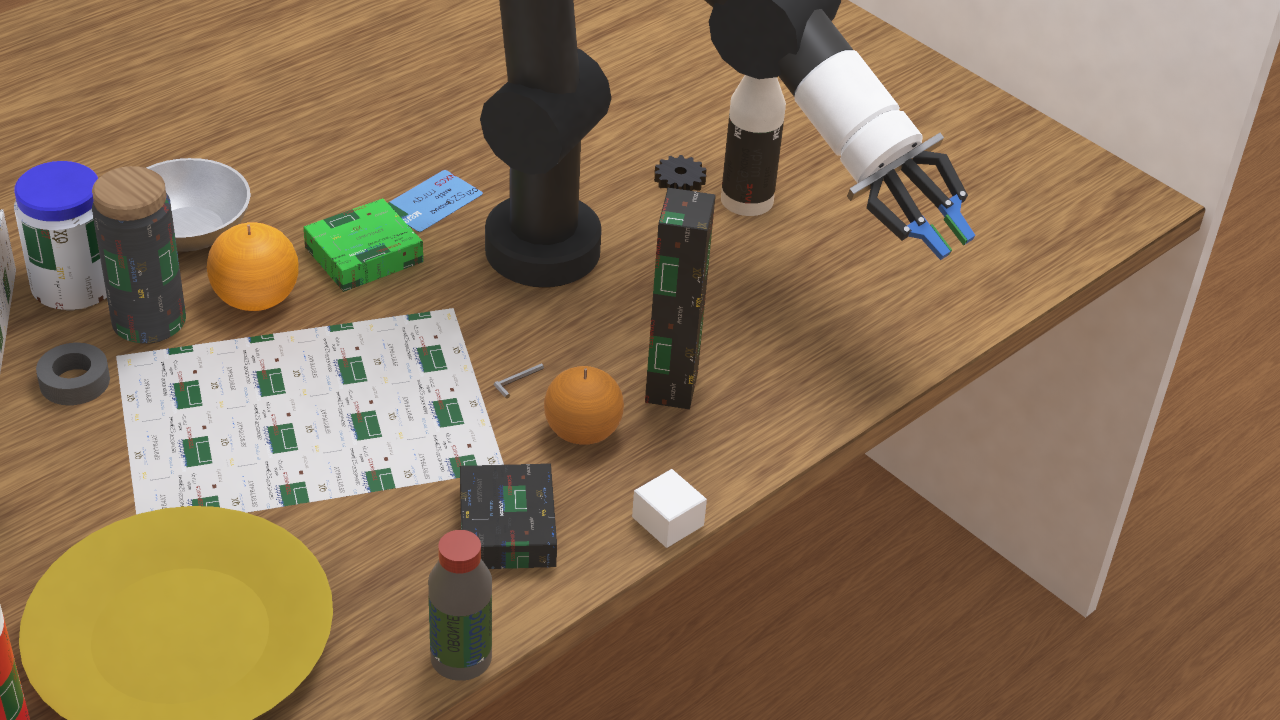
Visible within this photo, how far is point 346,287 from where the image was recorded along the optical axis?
175.4cm

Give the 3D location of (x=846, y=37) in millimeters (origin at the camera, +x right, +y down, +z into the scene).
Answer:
(226, -353, 2117)

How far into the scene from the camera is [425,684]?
143.2cm

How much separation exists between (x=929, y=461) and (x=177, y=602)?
3.905 feet

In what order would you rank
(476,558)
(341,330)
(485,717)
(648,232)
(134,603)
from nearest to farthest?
(476,558), (134,603), (341,330), (648,232), (485,717)

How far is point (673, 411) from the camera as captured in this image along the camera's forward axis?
1663 millimetres

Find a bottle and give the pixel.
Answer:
[753,146]

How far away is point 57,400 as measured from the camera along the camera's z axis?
1.627 meters

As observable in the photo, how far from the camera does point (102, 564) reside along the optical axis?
1484 mm

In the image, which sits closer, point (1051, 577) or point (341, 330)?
point (341, 330)

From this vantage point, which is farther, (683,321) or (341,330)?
(341,330)

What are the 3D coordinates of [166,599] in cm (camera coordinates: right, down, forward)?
(-36.0, 18.2, 147.4)

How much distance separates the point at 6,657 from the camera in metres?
1.300

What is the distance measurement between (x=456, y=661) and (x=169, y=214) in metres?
0.476

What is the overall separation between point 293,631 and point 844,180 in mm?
764

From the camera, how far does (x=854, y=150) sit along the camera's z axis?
5.176 ft

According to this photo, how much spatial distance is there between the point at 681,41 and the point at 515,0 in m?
0.512

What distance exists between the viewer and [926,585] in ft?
7.719

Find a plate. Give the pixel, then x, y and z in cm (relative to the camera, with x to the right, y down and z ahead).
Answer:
(176, 619), at (-34.9, 19.6, 146.0)
